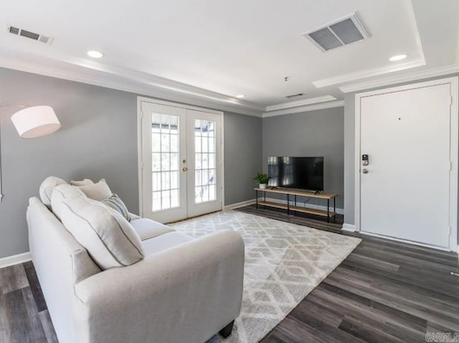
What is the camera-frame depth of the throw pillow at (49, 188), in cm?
231.5
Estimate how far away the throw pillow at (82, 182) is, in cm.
293.0
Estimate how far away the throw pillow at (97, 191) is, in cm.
277.7
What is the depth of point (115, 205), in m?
2.584
